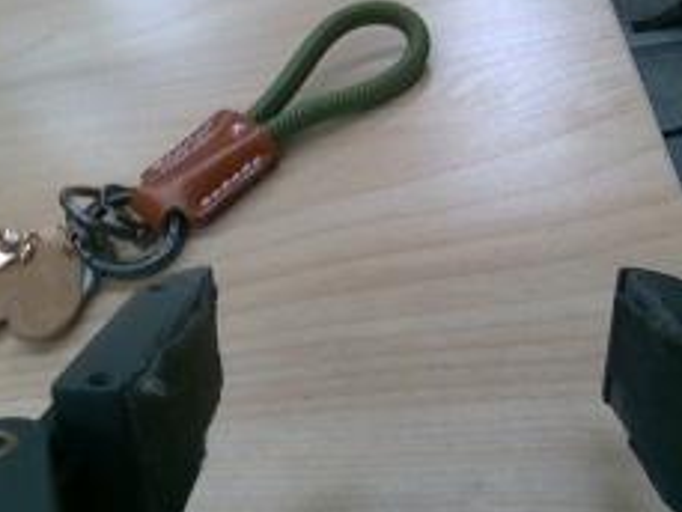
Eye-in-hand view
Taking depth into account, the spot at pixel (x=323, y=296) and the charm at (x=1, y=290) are 8.6cm apart.
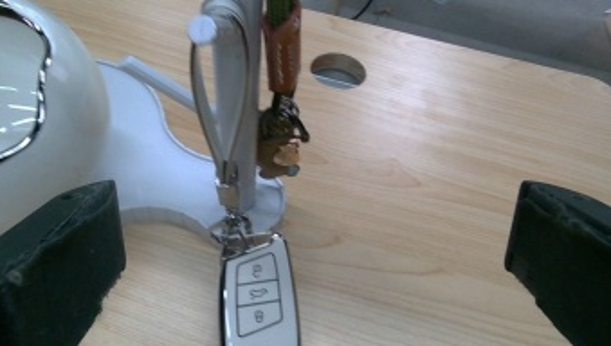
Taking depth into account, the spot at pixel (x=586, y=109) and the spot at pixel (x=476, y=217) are 17.5cm apart.
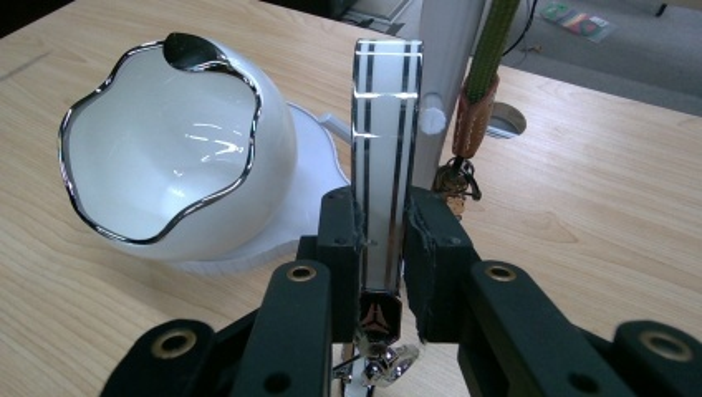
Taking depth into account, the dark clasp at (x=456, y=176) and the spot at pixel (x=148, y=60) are 19.5cm apart.
